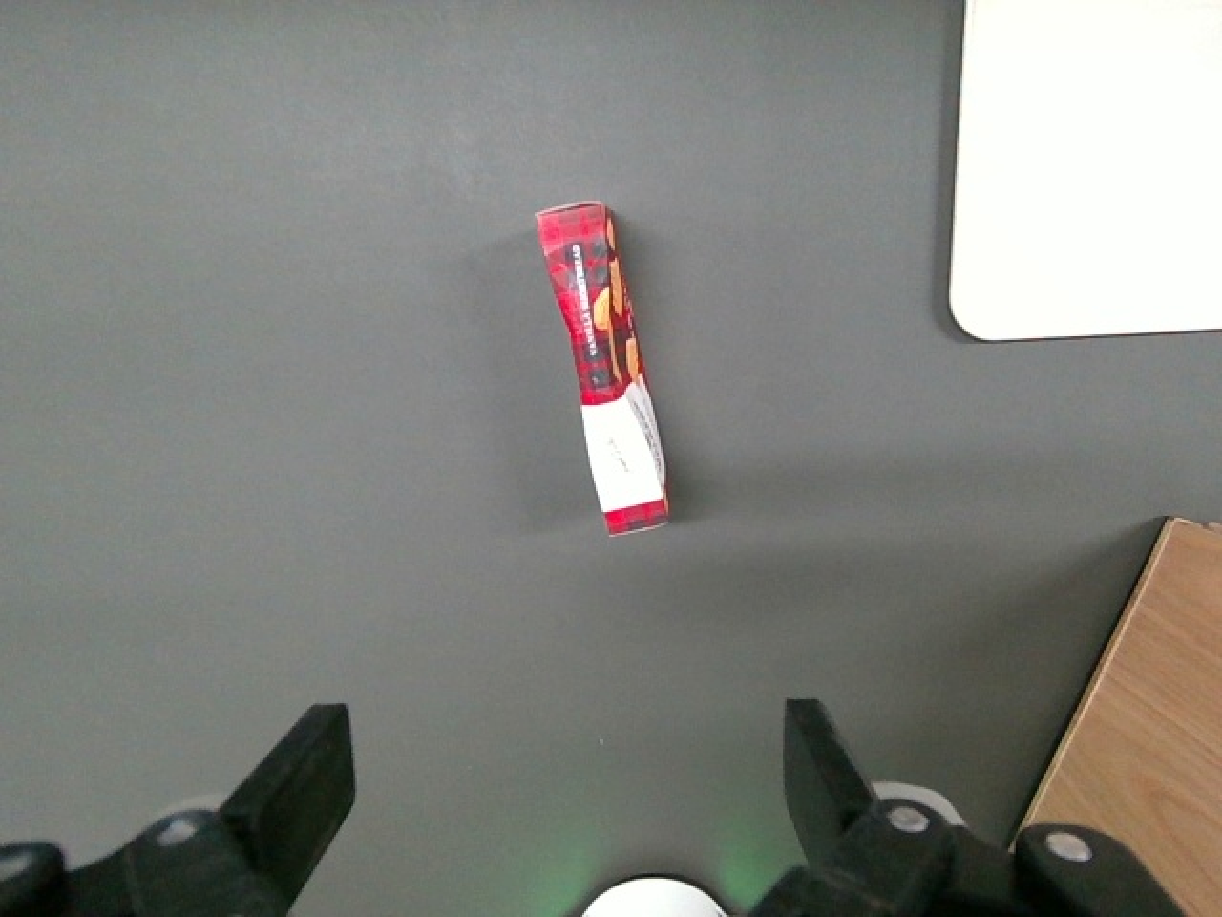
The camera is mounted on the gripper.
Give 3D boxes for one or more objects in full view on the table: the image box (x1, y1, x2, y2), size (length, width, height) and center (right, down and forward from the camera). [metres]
1. red snack bar: [537, 203, 668, 535], [0.211, 0.047, 0.105], [0.000, -0.064, 0.517] m

